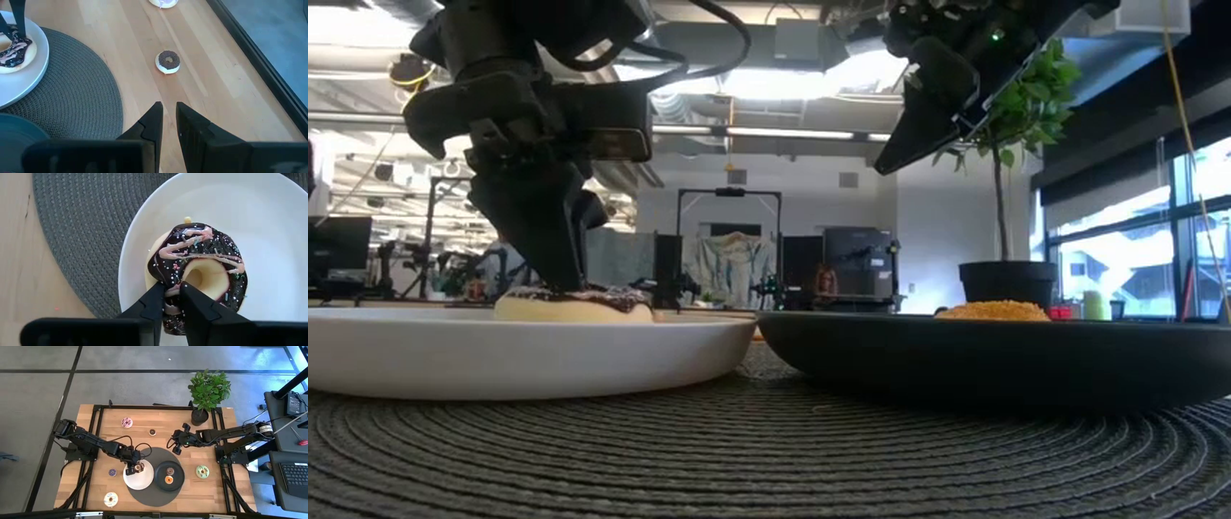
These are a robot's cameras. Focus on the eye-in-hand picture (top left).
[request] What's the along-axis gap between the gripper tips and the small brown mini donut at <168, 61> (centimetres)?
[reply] around 21.1 centimetres
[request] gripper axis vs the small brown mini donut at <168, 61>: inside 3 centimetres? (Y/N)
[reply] Y
